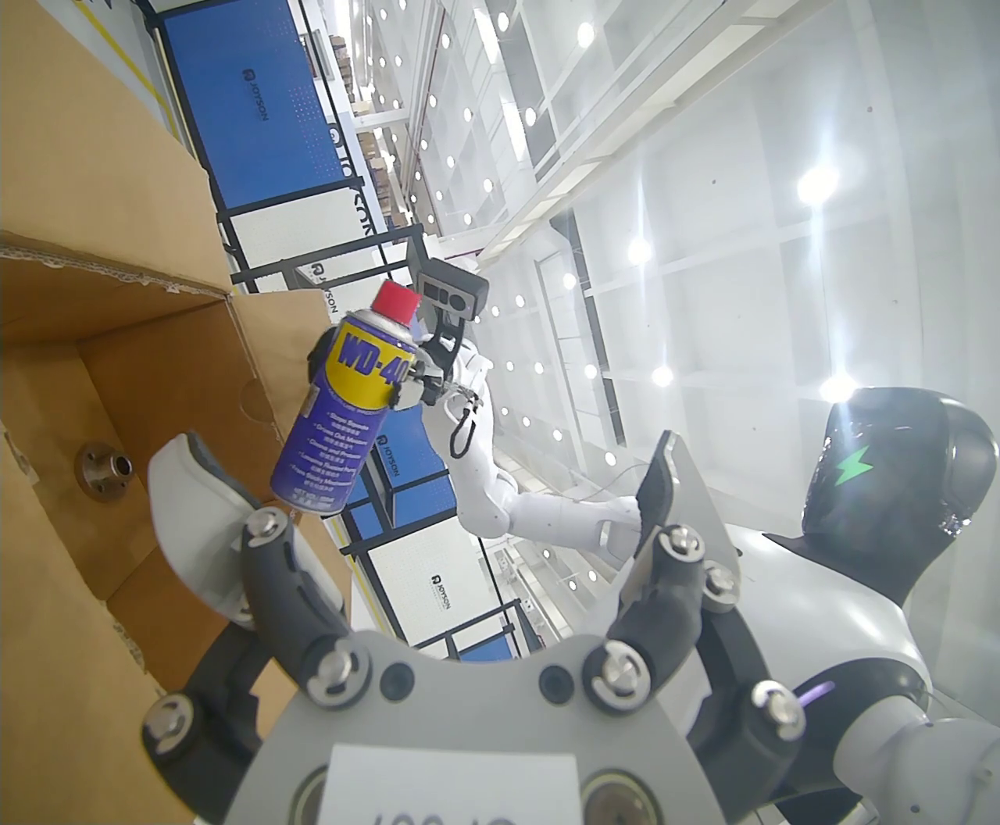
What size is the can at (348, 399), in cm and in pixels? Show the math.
Actual size ≈ 18.8 cm
Opposite edges: (298, 509), (401, 287)
Size in pixels = √((401 - 298)² + (509 - 287)²) = 245 px
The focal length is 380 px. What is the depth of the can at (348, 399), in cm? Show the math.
Depth = focal length × actual size / size in pixels = 380 × 18.8 / 245 = 29.2 cm
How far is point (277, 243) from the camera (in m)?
2.678
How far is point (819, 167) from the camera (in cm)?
304.4
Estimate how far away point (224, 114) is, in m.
2.420
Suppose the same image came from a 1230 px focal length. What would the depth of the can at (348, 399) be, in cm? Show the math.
Depth = focal length × actual size / size in pixels = 1230 × 18.8 / 245 = 94.4 cm
